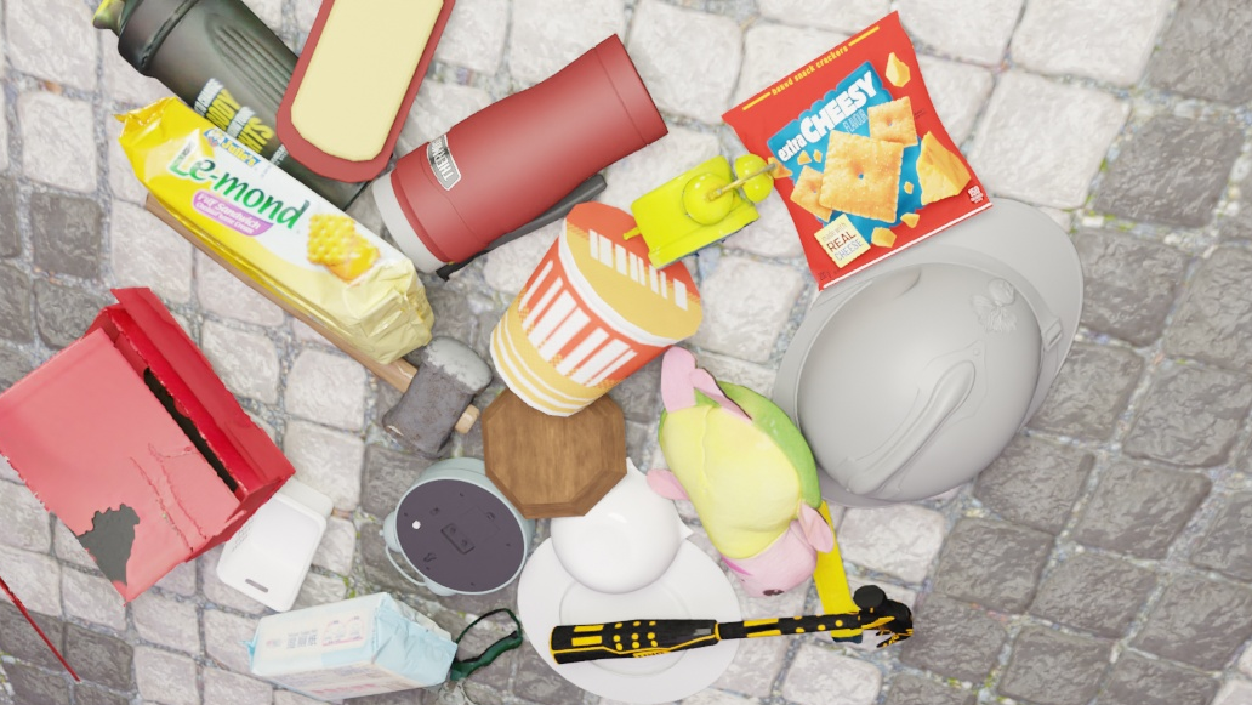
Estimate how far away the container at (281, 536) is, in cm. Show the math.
Edge pixels: (307, 485), (247, 596)
Actual span ≈ 11.9 cm
Span in the image = sqrt((307 - 247)^2 + (596 - 485)^2) = 126 px
Focal length ≈ 1110 px
Depth = focal length * actual span / span in the image = 1110 * 11.9 / 126 = 104.8 cm
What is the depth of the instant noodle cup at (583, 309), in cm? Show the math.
Edge pixels: (642, 237), (506, 386)
Actual span ≈ 15.1 cm
Span in the image = sqrt((642 - 506)^2 + (386 - 237)^2) = 202 px
Depth = focal length * actual span / span in the image = 1110 * 15.1 / 202 = 83.0 cm
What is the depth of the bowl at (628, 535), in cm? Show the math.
Edge pixels: (572, 578), (671, 501)
Actual span ≈ 10.7 cm
Span in the image = sqrt((671 - 572)^2 + (578 - 501)^2) = 125 px
Depth = focal length * actual span / span in the image = 1110 * 10.7 / 125 = 95.0 cm
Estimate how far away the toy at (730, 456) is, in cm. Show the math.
Edge pixels: (662, 358), (836, 551)
Actual span ≈ 20.0 cm
Span in the image = sqrt((836 - 662)^2 + (551 - 358)^2) = 260 px
Depth = focal length * actual span / span in the image = 1110 * 20.0 / 260 = 85.4 cm
